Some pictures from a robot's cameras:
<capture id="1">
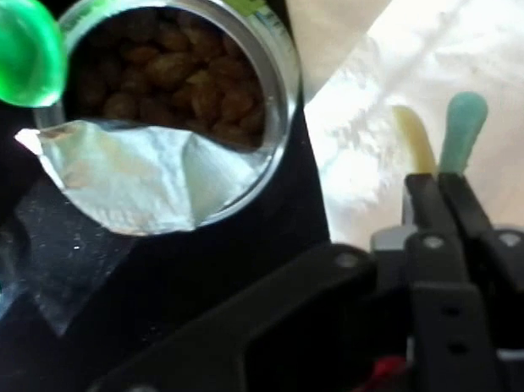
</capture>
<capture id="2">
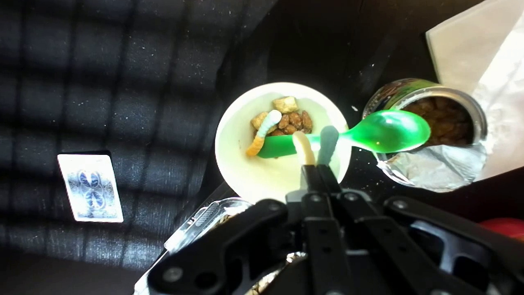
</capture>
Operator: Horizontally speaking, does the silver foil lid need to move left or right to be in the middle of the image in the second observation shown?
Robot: left
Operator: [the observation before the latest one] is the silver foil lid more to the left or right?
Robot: left
